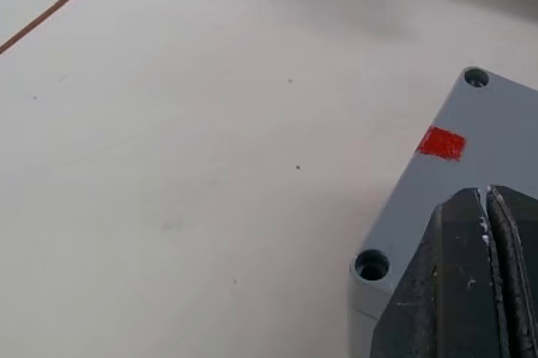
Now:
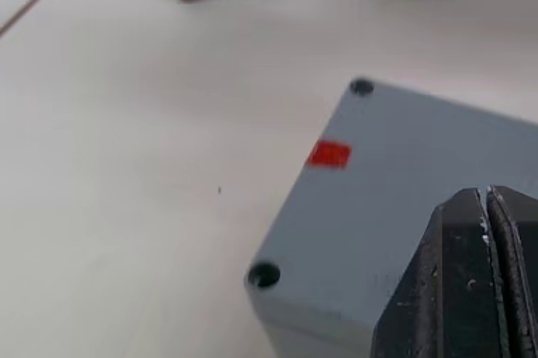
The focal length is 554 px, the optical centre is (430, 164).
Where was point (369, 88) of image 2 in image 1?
[484, 80]
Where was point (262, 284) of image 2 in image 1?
[366, 275]
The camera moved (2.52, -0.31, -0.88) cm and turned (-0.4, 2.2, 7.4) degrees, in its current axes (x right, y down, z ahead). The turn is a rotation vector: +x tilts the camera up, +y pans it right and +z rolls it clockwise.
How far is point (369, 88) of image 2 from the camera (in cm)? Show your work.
In image 1: (484, 80)
Lens distortion: small
Without the rotation = (484, 80) rotated by (0.4, -2.2, -7.4) degrees = (451, 71)
Parallax in x = 451 - 369 = 82 px
Pixels from centre = 451 - 430 = 21 px
Depth = (focal length * move right - pixels from centre * move ahead) / parallax = (554 * 2.52 - 21 * (-0.88)) / 82 = (1396.08 - (-18.48)) / 82 = 1414.56 / 82 = 17.3 cm
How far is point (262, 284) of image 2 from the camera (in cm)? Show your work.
In image 1: (366, 275)
Lens distortion: small
Without the rotation = (366, 275) rotated by (0.4, -2.2, -7.4) degrees = (359, 280)
Parallax in x = 359 - 262 = 97 px
Pixels from centre = 359 - 430 = -71 px
Depth = (focal length * move right - pixels from centre * move ahead) / parallax = (554 * 2.52 - (-71) * (-0.88)) / 97 = (1396.08 - 62.48) / 97 = 1333.6 / 97 = 13.7 cm
